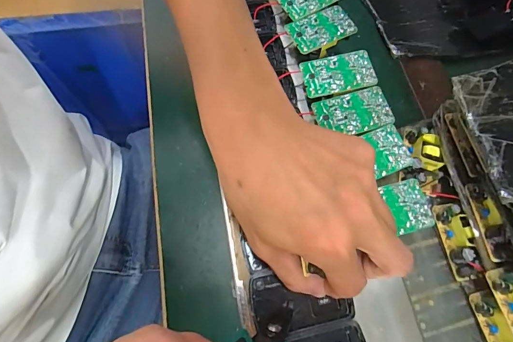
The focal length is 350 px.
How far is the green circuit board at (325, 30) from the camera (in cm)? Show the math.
Endpoints: (293, 43), (351, 20)
Real size ≈ 6.0 cm
Apparent size = √((351 - 293)² + (43 - 20)²) = 62 px
Distance from the camera = focal length × real size / apparent size = 350 × 6.0 / 62 = 33.9 cm
